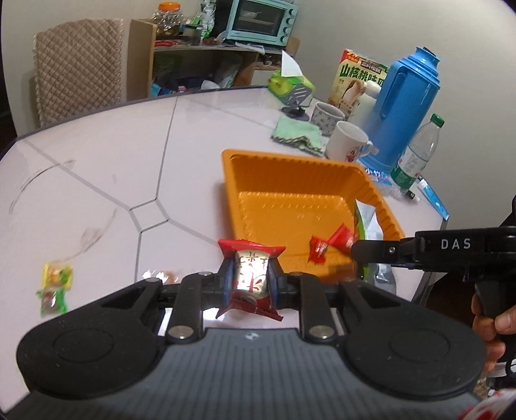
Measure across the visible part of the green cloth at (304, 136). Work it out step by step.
True size ~ 11.4 cm
Opposite edges: (276, 126), (322, 142)
Size in the image = sqrt((322 - 276)**2 + (142 - 126)**2) = 49 px
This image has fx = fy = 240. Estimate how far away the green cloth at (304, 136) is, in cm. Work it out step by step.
Distance = focal length * true size / size in the image = 240 * 11.4 / 49 = 55.8 cm
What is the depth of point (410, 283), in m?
0.35
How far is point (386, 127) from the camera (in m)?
0.50
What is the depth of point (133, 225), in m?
0.30
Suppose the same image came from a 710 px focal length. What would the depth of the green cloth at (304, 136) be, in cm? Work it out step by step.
Distance = focal length * true size / size in the image = 710 * 11.4 / 49 = 165.2 cm
